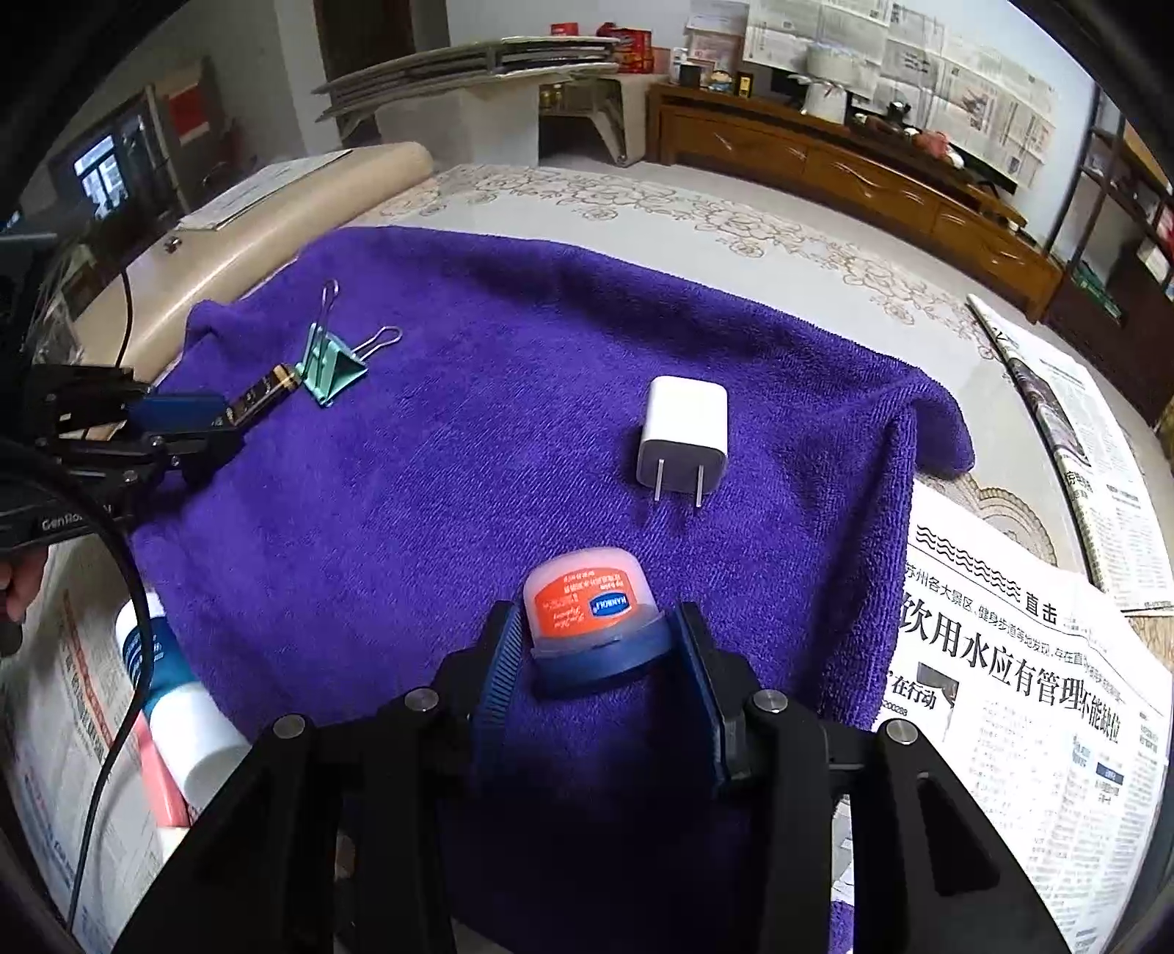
### The white plug adapter near (682, 455) — how long is it?
A: 7.7 centimetres
B: 3.7 centimetres
B: 3.7 centimetres

### width of the white plug adapter near (682, 455)?
A: 4.5 centimetres
B: 2.5 centimetres
C: 7.9 centimetres
B: 2.5 centimetres

### I'm trying to figure out if the white plug adapter near (682, 455) or the blue lid near (572, 671) is closer to the camera. Which?
A: the white plug adapter
B: the blue lid
B: the blue lid

